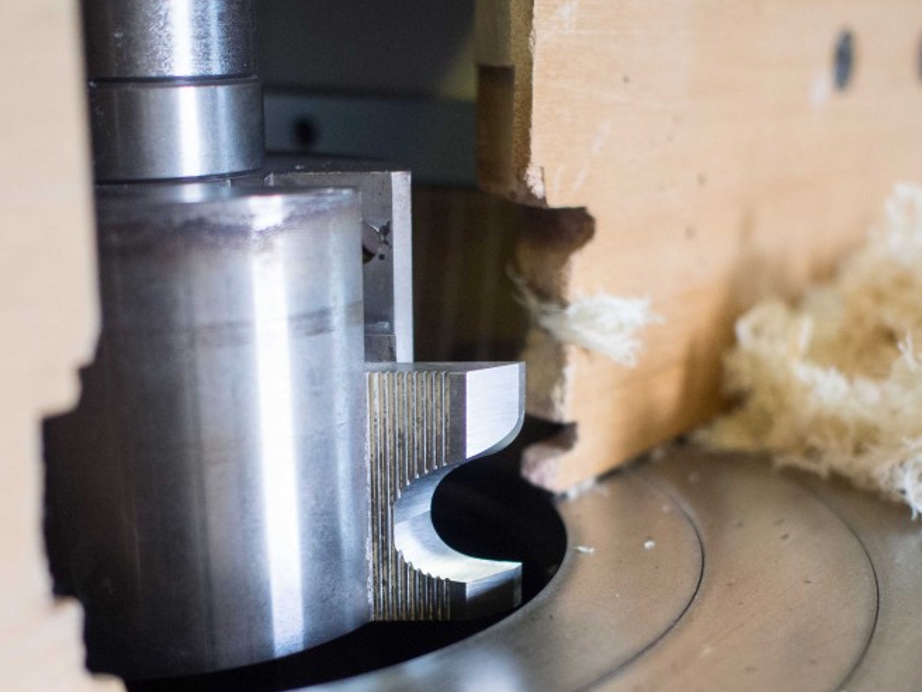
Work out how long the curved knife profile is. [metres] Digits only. 0.052
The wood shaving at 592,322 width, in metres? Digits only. 0.013
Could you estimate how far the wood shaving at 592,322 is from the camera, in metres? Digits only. 0.476
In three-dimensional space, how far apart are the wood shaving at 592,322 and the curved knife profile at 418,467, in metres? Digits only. 0.072
